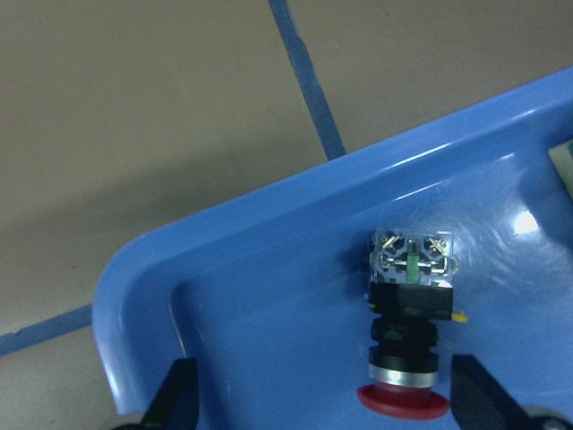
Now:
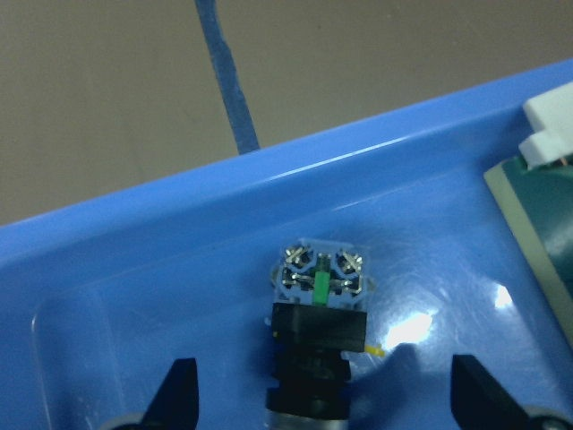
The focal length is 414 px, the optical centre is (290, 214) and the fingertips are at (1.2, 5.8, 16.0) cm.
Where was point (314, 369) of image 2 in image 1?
[407, 333]
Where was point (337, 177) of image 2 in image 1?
[418, 168]
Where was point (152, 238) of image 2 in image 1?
[261, 232]
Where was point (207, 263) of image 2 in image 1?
[306, 246]
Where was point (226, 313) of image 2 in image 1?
[326, 286]
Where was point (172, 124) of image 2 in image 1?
[260, 122]
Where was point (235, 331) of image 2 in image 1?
[336, 301]
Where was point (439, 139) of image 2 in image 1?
[509, 128]
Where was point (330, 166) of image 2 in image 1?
[413, 162]
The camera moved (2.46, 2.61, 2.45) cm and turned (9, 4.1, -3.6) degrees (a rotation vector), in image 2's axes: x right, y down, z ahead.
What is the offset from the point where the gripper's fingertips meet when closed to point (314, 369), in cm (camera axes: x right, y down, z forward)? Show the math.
Same point in image 1: (407, 333)
Lens distortion: small
Corrected for the turn = (407, 333) rotated by (-9, -4.1, 3.6) degrees = (372, 411)
Shift in x = 372 − 314 = 58 px
Pixels from centre = 372 − 290 = 82 px
Depth = (focal length × move right − pixels from centre × move ahead) / shift = (414 × 2.46 − 82 × 2.45) / 58 = (1018.44 − 200.9) / 58 = 817.54 / 58 = 14.1 cm
Right of the camera = (x − centre x) × depth / focal length = (314 − 290) × 14.1 / 414 = 0.8 cm
Down from the camera = (y − centre y) × depth / focal length = (369 − 214) × 14.1 / 414 = 5.3 cm
From the fingertips = (right, down, depth) − fingertips = (0.8, 5.3, 14.1) − (1.2, 5.8, 16.0) = (-0.4, -0.5, -1.9) cm
Between the fingers? yes
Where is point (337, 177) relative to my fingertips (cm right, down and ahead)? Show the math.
Same point in image 1: (418, 168)
Lens distortion: small
Corrected for the turn = (418, 168) rotated by (-9, -4.1, 3.6) degrees = (386, 240)
Shift in y = 240 − 177 = 63 px
Pixels from centre = 240 − 214 = 26 px
Depth = (focal length × move down − pixels from centre × move ahead) / shift = (414 × 2.61 − 26 × 2.45) / 63 = (1080.54 − 63.7) / 63 = 1016.84 / 63 = 16.1 cm
Right of the camera = (x − centre x) × depth / focal length = (337 − 290) × 16.1 / 414 = 1.8 cm
Down from the camera = (y − centre y) × depth / focal length = (177 − 214) × 16.1 / 414 = -1.4 cm
From the fingertips = (right, down, depth) − fingertips = (1.8, -1.4, 16.1) − (1.2, 5.8, 16.0) = (0.6, -7.2, 0.1) cm
Between the fingers? no
